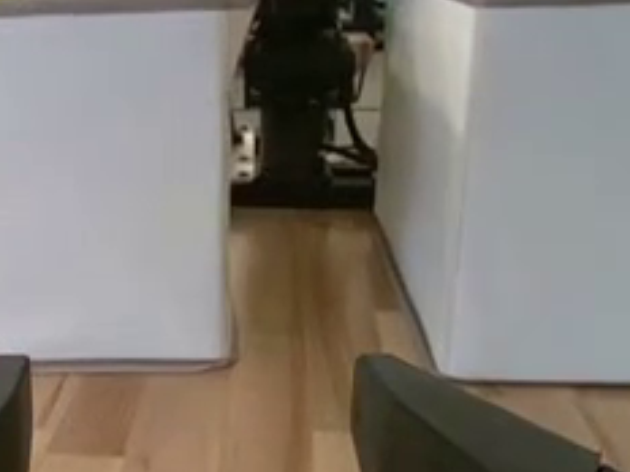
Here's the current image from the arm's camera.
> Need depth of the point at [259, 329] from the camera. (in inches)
21.5
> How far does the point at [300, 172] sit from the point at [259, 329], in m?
0.249
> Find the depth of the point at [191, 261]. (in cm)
46.7
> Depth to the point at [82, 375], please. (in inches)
18.8
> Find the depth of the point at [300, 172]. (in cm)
76.7
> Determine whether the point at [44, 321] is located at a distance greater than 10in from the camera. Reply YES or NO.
YES
